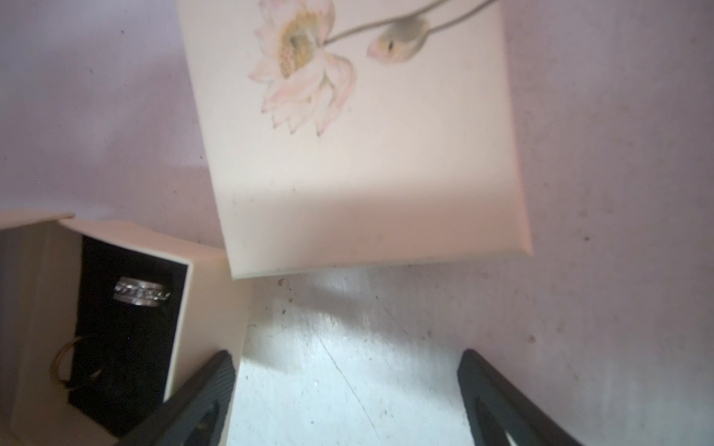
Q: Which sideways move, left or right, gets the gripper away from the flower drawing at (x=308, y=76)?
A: right
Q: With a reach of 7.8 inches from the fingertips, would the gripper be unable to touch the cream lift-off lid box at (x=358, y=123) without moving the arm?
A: No
